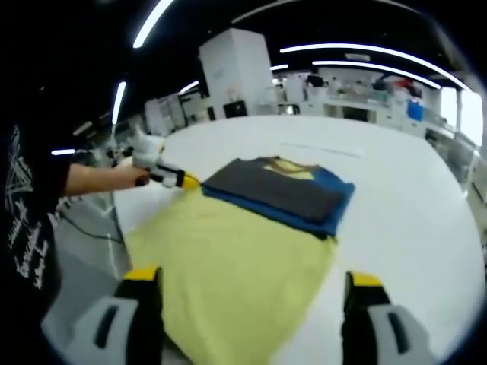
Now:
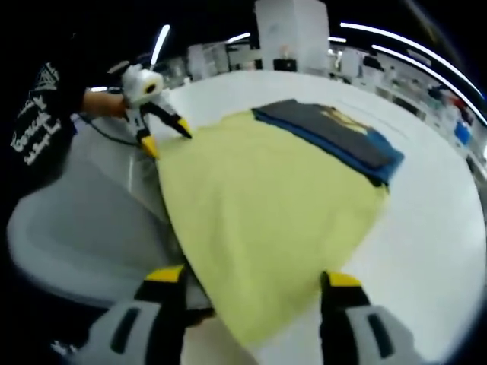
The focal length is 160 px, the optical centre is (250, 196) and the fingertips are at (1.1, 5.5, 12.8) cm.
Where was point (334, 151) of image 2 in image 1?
[277, 216]
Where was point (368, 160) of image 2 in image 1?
[313, 215]
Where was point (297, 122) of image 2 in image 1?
[239, 192]
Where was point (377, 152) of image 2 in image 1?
[323, 197]
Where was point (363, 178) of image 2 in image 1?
[309, 236]
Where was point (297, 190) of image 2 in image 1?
[244, 270]
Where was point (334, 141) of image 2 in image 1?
[276, 203]
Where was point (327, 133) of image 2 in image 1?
[269, 196]
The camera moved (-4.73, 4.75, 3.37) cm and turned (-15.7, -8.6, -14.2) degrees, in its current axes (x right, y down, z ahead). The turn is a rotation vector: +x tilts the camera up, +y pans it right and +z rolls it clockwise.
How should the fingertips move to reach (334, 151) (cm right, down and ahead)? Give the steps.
In image 1: (277, 216)
Lens distortion: too large to triangulate
Estimated depth ~ 21.6 cm
Right of the camera ~ 13.0 cm
Down from the camera ~ -7.0 cm
Offset = (right, down, depth) - fingertips = (13.0, -7.0, 21.6) - (1.1, 5.5, 12.8) = (11.9, -12.5, 8.8) cm
Between the fingers? no
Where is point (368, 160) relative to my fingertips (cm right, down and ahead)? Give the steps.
In image 1: (313, 215)
Lens distortion: too large to triangulate
Estimated depth ~ 19.2 cm
Right of the camera ~ 18.1 cm
Down from the camera ~ -5.6 cm
Offset = (right, down, depth) - fingertips = (18.1, -5.6, 19.2) - (1.1, 5.5, 12.8) = (17.0, -11.1, 6.4) cm
Between the fingers? no
